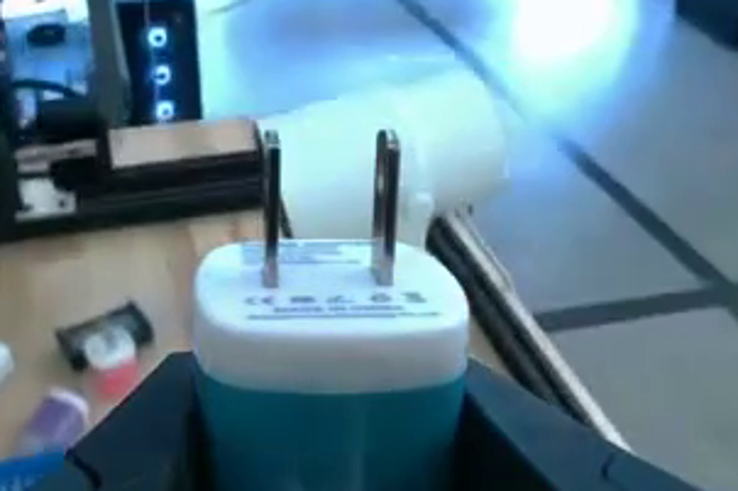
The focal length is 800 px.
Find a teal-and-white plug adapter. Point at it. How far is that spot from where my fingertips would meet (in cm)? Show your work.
Where the fingertips would meet: pixel (331, 394), depth: about 10.9 cm
Teal-and-white plug adapter: pixel (333, 318), depth: about 8.4 cm
Ahead = object depth - fingertip depth = 8.4 - 10.9 = -2.5 cm
Right of the fingertips: about -0.2 cm
Down from the fingertips: about -1.2 cm
Total distance = sqrt(ahead^2 + right^2 + down^2) = sqrt((-2.5)^2 + (-0.2)^2 + (-1.2)^2) = 2.8 cm
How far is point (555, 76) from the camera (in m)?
2.870
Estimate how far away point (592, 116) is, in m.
2.616
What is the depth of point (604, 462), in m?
0.072
